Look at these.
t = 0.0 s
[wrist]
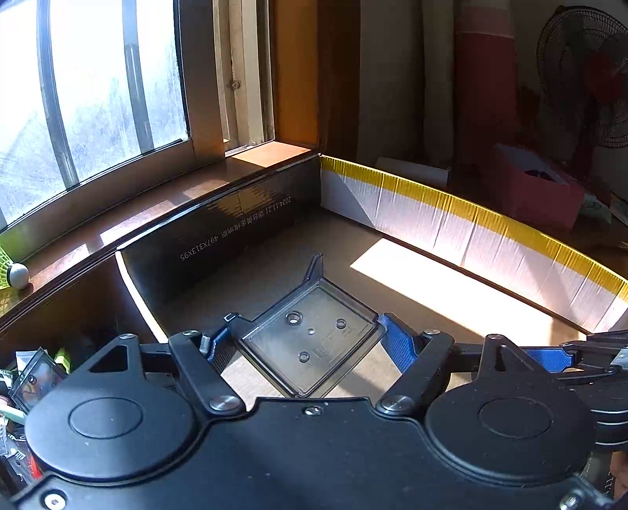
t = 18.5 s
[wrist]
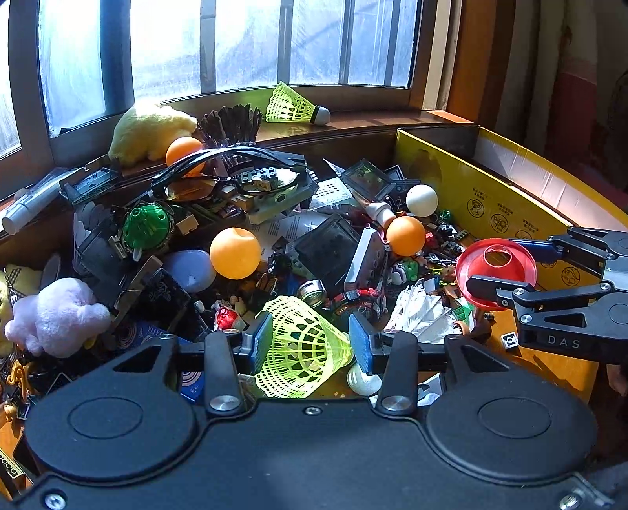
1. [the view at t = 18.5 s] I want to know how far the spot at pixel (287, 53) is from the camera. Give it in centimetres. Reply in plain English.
Its depth is about 36.8 centimeters.
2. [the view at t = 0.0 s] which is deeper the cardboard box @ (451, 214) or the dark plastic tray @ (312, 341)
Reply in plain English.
The cardboard box is further away.
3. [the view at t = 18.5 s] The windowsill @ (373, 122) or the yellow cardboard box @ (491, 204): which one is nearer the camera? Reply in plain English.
Looks like the yellow cardboard box.
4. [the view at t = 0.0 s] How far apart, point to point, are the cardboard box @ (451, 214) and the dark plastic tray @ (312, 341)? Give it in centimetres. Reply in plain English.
Straight line: 28.5 centimeters.
